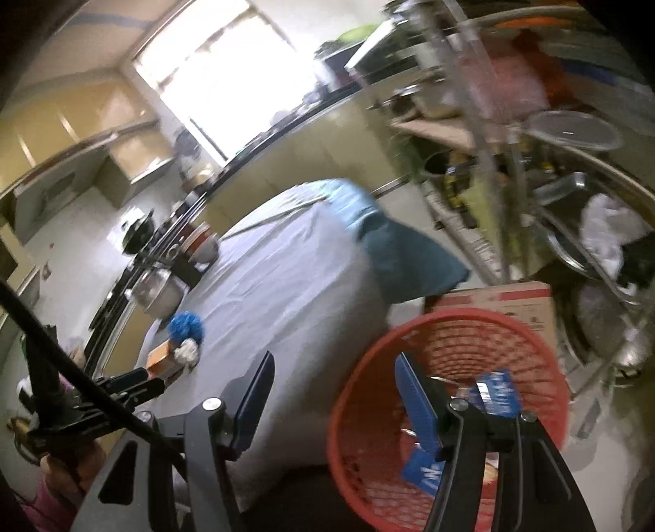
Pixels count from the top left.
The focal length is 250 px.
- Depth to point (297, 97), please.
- Maybe 1.572 m.
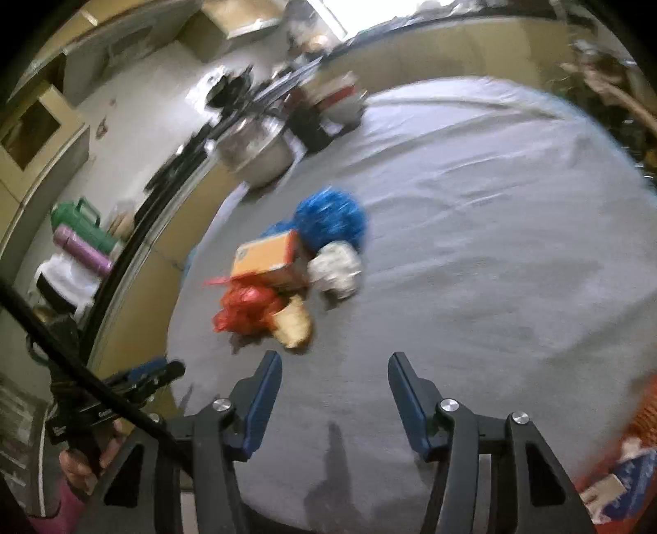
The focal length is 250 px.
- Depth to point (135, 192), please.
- Maybe 0.877 m.
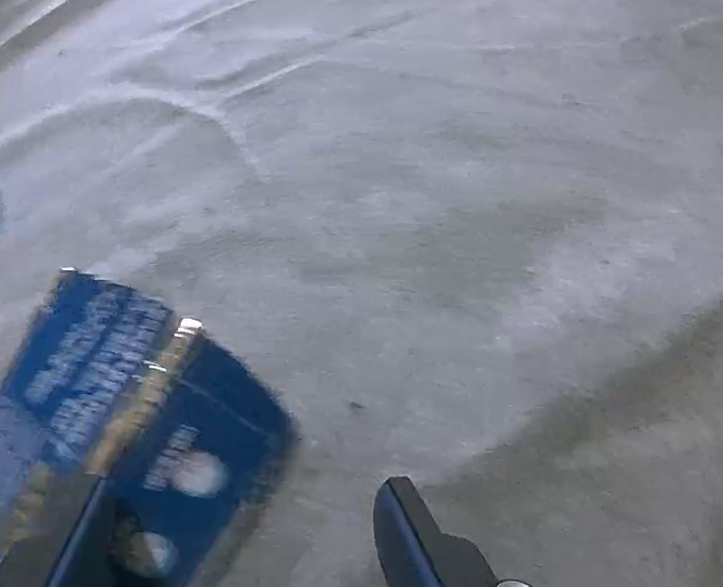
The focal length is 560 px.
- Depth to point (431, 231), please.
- Maybe 0.164 m.
